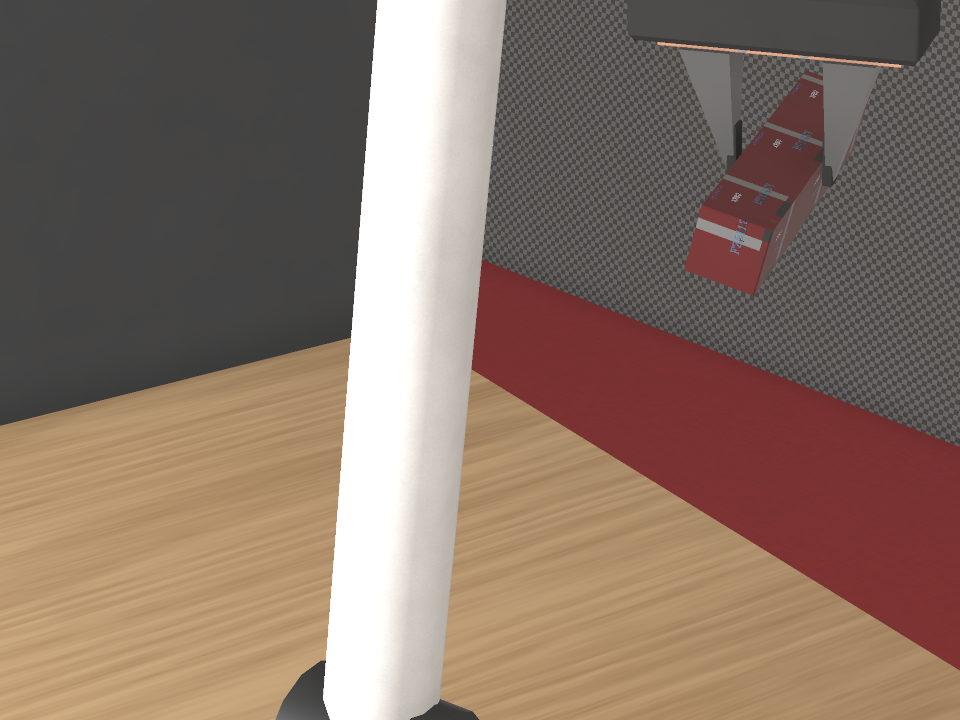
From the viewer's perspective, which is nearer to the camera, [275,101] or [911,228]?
[275,101]

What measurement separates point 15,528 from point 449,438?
52.7 cm

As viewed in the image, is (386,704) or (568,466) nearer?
(386,704)

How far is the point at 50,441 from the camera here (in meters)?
1.69

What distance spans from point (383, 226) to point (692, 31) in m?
0.35

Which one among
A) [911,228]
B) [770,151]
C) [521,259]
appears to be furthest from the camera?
[521,259]

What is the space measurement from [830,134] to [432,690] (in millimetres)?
408

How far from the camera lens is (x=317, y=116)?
176.5cm

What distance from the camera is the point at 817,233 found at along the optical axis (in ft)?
12.39

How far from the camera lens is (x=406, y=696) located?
3.827 ft

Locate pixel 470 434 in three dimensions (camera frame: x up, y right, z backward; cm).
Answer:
(-5.0, -0.6, -172.0)

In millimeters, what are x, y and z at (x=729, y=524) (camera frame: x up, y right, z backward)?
(-220, 334, -3465)

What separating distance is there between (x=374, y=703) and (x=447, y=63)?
0.973 ft

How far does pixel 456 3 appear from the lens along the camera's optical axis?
3.462 feet

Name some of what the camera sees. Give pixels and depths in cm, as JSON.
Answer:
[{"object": "box", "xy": [765, 194], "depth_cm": 136.4}]

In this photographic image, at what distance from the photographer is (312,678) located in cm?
120.0

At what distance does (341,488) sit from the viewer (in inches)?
45.31

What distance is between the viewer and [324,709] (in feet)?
3.89
